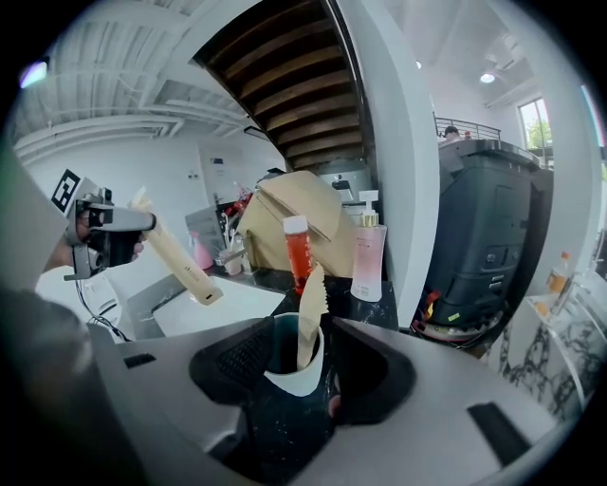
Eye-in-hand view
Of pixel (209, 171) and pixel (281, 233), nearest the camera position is pixel (281, 233).
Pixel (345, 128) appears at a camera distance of 59.0 inches.
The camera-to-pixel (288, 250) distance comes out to 13.8 inches.
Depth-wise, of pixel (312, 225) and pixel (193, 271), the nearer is pixel (193, 271).
